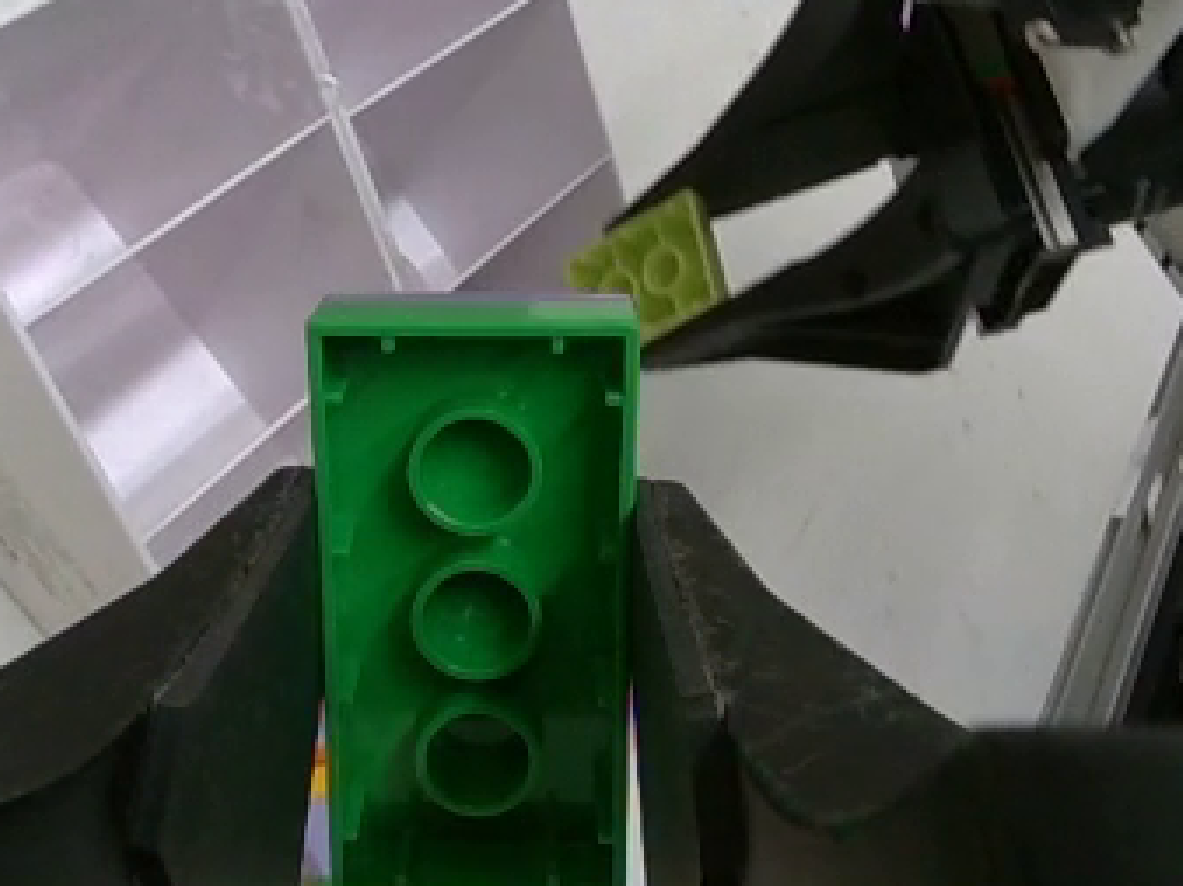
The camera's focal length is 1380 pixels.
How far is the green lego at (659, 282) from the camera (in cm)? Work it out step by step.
Actual size: about 3.0 cm
Opposite edges: (627, 225), (680, 320)
Size in the image = sqrt((680 - 627)^2 + (320 - 225)^2) = 109 px
Depth = focal length * actual size / size in the image = 1380 * 3.0 / 109 = 38.0 cm
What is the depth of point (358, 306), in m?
0.134
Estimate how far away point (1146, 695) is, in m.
0.642
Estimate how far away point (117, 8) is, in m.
0.298
